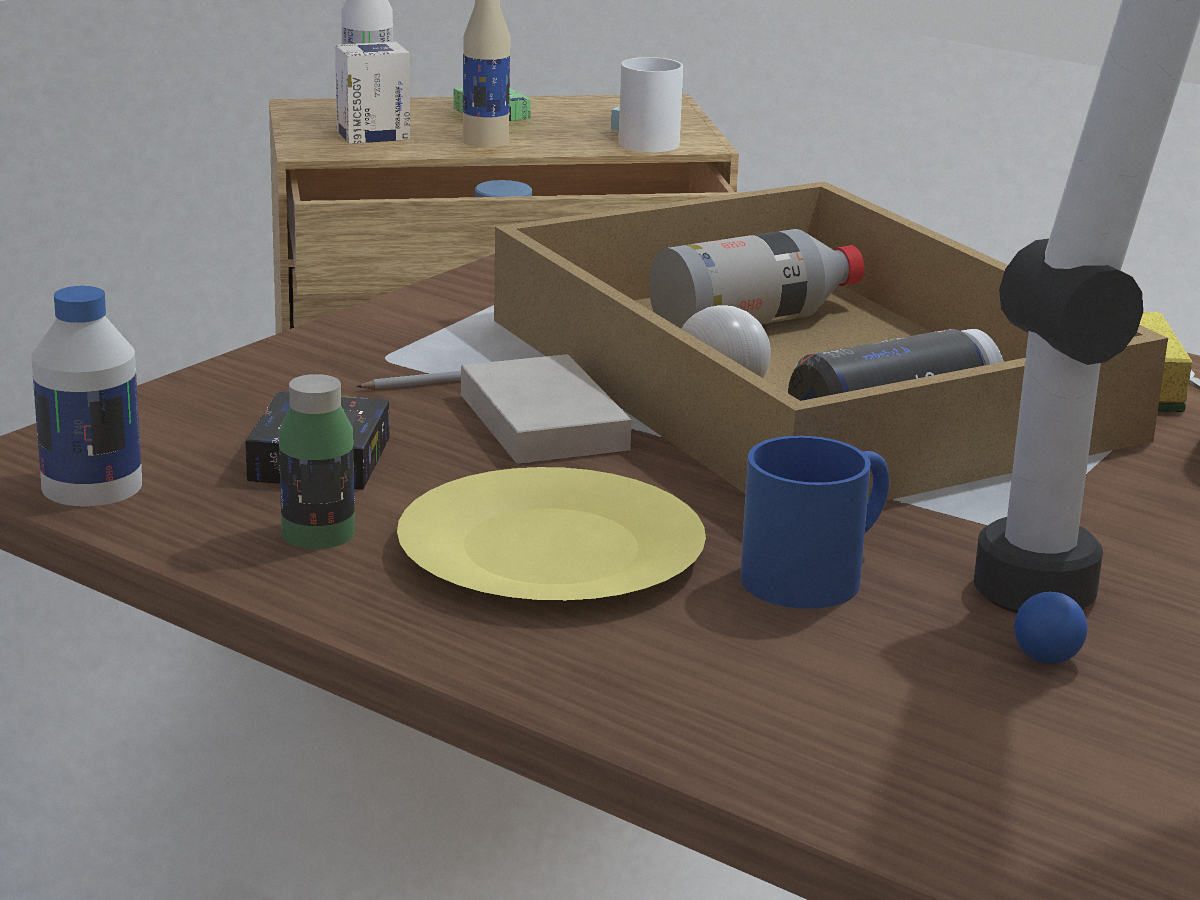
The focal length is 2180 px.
camera to the spot at [545, 310] longer than camera to the ball at [1050, 627]?
Answer:
Yep
If you measured from the camera, would the spot at [174, 154] or the box at [545, 409] be closer?
Answer:
box at [545, 409]
am i right that the spot at [903, 422] is further from camera than the bottle at [751, 276]
Answer:
Nope
camera to the spot at [479, 26] distance pls
Report lengths in feet. Just the number.
Answer:
9.0
From where this photo was taken, how far away is the spot at [359, 475]? Report lengths in feet. Just the number.
Answer:
4.5
Check which of the spot at [894, 279] and the spot at [795, 374] is farther from the camera.
Answer:
spot at [894, 279]
